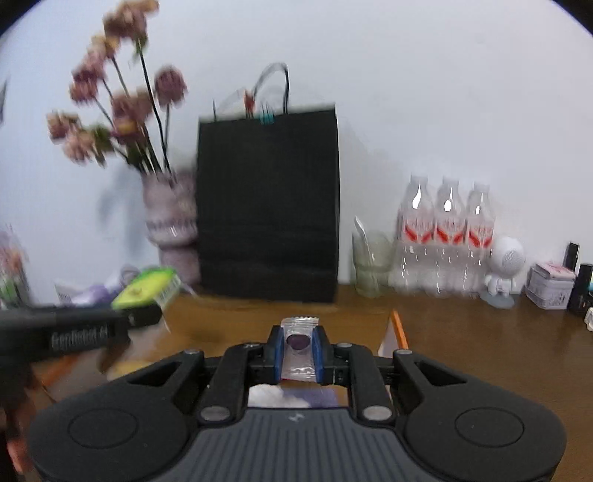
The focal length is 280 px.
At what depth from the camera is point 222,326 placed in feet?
1.17

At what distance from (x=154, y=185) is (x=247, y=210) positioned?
199 mm

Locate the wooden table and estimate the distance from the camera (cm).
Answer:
(481, 345), 33.6 cm

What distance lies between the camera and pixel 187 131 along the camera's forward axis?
534 mm

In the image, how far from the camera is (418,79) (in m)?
0.40

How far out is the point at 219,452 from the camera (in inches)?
1.65

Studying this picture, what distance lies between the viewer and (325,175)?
398mm

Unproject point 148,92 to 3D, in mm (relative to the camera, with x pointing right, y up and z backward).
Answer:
(-251, 290, -339)

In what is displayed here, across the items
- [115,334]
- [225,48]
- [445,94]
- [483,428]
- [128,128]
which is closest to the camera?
[483,428]

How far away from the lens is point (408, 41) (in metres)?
0.37

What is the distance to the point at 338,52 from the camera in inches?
16.11

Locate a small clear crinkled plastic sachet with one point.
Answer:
(298, 343)

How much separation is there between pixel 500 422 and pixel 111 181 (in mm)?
884

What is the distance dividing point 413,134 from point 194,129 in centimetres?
46.2

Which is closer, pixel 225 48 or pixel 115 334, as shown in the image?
pixel 115 334

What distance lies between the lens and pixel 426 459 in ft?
0.12

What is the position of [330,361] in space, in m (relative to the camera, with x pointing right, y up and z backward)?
(0.011, -0.033, -0.093)

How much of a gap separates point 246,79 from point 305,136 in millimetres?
235

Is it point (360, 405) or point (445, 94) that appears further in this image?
point (445, 94)
